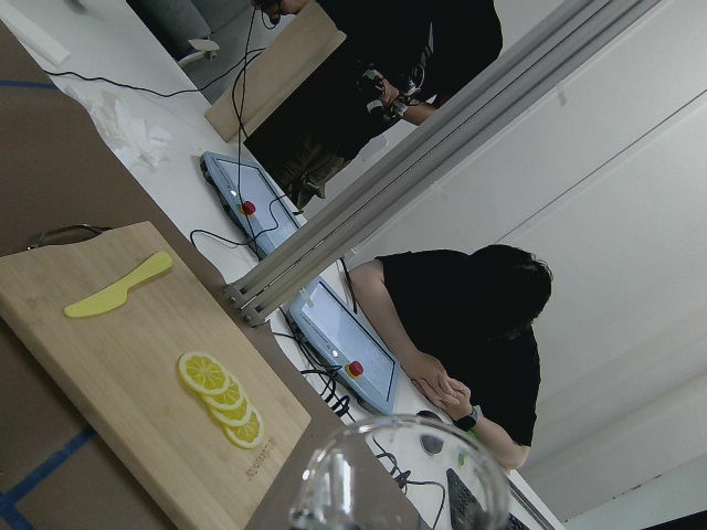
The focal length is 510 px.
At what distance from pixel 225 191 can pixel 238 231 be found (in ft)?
0.291

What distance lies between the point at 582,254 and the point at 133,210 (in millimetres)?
2251

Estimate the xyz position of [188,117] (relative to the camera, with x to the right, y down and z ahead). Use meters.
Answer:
(-0.397, -0.347, 1.218)

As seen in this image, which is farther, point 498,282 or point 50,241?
point 498,282

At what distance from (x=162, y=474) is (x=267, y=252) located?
2.095 feet

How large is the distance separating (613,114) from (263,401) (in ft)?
7.289

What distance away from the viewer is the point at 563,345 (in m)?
2.583

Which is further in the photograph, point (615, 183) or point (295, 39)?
point (615, 183)

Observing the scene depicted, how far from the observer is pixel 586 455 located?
90.25 inches

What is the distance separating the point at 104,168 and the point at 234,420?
379 mm

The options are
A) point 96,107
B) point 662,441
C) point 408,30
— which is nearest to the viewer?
point 96,107

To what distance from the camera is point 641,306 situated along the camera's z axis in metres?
2.458

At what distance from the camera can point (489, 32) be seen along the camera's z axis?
1.510 meters

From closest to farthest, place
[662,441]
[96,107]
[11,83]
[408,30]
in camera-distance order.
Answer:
[11,83] < [96,107] < [408,30] < [662,441]

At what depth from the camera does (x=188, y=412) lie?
505mm

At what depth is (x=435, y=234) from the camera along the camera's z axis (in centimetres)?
257.3

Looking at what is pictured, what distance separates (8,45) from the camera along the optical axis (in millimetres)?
675

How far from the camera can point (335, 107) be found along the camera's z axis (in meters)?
1.535

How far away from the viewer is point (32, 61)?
0.697m

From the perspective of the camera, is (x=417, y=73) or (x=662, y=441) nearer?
(x=417, y=73)

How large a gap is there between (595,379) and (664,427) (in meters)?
0.485

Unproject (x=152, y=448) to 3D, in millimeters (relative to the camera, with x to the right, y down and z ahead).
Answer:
(-178, 164, 449)

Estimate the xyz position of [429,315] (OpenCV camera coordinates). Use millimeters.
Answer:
(185, 129, 1268)
